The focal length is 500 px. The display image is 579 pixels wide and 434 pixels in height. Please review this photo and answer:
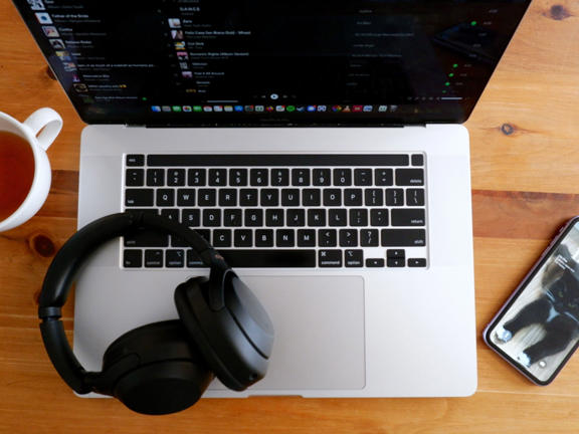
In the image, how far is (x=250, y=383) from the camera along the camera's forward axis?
51cm

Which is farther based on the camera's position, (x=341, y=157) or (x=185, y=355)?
(x=341, y=157)

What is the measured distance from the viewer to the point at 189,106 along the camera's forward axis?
2.02 ft

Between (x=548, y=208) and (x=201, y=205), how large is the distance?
45 centimetres

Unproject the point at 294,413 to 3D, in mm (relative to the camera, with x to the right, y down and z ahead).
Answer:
(5, 246, 632)

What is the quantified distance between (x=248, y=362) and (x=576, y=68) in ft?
1.92

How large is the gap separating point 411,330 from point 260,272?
20 centimetres

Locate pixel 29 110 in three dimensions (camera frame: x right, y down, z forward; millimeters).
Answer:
(-346, -142, 664)

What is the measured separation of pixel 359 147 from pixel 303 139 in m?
0.07

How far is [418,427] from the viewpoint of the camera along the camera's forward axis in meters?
0.64

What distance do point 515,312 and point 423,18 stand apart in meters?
0.38

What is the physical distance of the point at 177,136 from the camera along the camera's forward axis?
25.3 inches

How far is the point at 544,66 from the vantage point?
0.69 m

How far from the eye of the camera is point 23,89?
665 millimetres

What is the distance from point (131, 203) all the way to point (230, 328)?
23 cm

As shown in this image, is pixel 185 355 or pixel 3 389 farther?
pixel 3 389

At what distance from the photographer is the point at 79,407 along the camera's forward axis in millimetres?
620

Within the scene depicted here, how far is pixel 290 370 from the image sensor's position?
61cm

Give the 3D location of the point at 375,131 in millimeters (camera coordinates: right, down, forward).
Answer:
(110, -111, 650)

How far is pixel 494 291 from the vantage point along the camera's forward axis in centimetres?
65
